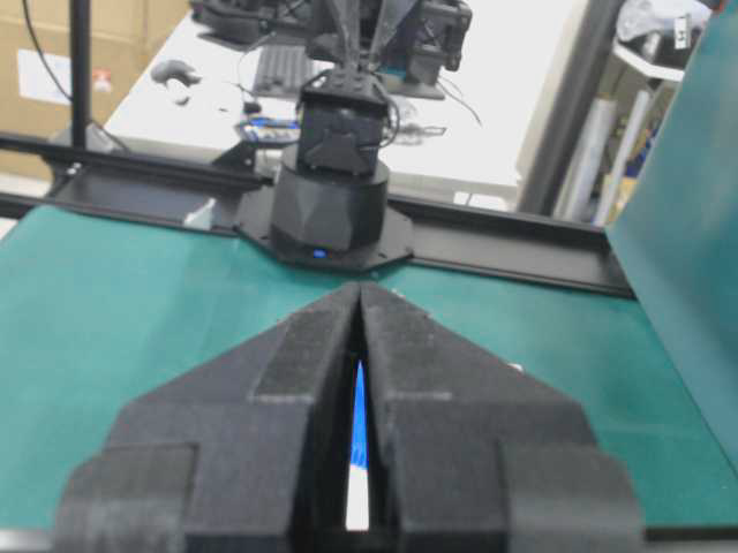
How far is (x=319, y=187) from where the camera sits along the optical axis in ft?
2.353

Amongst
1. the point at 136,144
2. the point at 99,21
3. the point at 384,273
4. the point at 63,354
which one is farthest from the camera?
the point at 99,21

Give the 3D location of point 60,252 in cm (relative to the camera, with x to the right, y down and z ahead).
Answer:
(-30.6, -3.5, 75.6)

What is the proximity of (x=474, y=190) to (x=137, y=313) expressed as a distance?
0.606 metres

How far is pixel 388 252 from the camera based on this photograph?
80.3 cm

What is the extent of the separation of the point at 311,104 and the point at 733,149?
35.2cm

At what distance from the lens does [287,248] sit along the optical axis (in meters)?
0.770

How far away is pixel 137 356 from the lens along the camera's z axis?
0.620 m

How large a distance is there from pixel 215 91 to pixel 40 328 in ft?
2.436

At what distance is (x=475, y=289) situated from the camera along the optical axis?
80.3cm

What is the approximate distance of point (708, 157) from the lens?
0.645 metres

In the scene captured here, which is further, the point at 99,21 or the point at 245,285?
the point at 99,21

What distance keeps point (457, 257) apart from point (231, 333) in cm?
30.8

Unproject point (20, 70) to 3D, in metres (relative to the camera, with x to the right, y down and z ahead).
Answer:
(-0.954, -0.601, 2.074)

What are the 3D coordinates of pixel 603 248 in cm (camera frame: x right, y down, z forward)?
(29.7, -4.8, 93.1)

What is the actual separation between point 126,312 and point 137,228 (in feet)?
0.567

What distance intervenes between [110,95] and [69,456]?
1.764 meters

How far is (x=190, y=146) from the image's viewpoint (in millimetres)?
1060

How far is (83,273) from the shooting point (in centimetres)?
72.7

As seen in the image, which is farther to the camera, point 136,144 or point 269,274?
point 136,144

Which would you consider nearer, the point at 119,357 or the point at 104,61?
the point at 119,357

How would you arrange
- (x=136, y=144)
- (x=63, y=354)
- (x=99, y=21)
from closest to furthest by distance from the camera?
(x=63, y=354), (x=136, y=144), (x=99, y=21)

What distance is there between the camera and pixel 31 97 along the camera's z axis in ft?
6.933
